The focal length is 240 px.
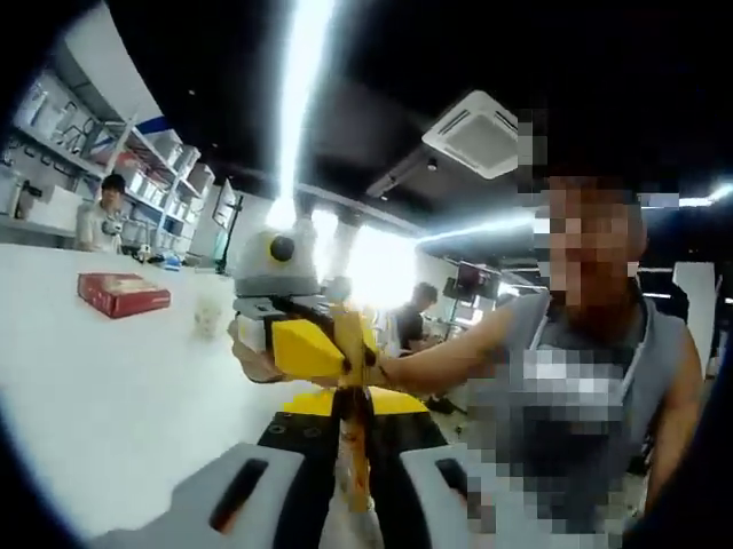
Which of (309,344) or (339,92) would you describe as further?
(339,92)

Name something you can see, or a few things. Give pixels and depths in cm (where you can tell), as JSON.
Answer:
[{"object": "thin yellow-orange coffee pouch", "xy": [354, 471]}, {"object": "red box", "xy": [124, 294]}, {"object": "small pale cup", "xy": [209, 318], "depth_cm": 42.6}, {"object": "white table", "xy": [103, 390]}]

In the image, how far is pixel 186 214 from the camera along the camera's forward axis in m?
3.32

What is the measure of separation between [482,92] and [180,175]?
369.3 cm

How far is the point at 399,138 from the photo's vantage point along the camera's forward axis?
2540 mm

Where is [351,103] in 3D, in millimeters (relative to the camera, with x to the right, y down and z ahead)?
(-131, -1873, 2104)

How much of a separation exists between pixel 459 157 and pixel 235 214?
87.05 inches

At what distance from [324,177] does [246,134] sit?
1660mm

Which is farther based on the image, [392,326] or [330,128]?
[330,128]

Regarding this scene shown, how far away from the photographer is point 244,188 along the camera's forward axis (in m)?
4.56

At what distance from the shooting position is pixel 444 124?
1.65 meters

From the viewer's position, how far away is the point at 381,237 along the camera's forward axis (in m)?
5.55

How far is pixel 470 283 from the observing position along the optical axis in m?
2.70

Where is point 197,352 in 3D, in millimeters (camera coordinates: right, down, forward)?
(-295, 132, 345)

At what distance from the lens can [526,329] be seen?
33.5cm

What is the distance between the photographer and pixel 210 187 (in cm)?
383.8

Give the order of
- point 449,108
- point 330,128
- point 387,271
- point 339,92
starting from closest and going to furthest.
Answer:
1. point 449,108
2. point 339,92
3. point 330,128
4. point 387,271

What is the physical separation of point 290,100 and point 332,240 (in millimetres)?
3500
